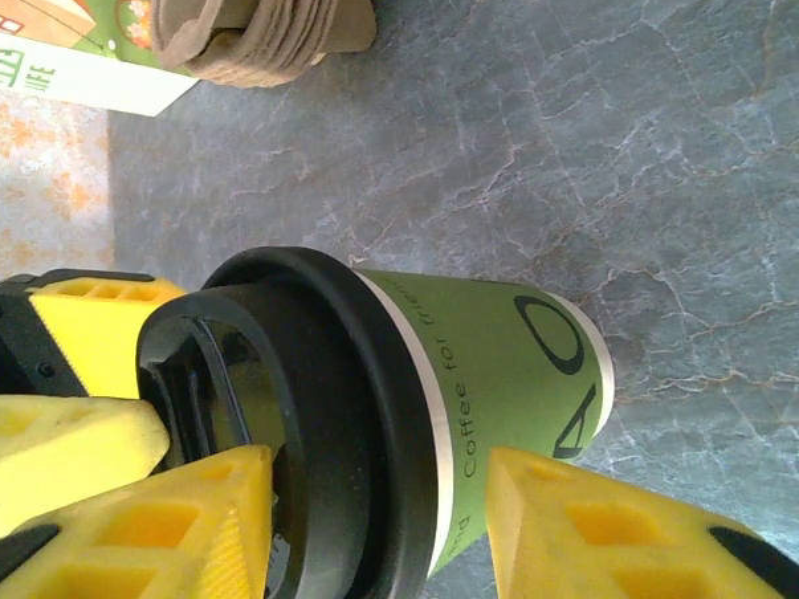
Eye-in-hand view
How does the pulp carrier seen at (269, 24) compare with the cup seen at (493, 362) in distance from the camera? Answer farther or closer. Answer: Farther.
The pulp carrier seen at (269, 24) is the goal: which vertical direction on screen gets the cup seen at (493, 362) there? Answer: Up.
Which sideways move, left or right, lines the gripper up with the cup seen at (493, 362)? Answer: Right.
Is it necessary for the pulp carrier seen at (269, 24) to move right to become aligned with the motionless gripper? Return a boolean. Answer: True
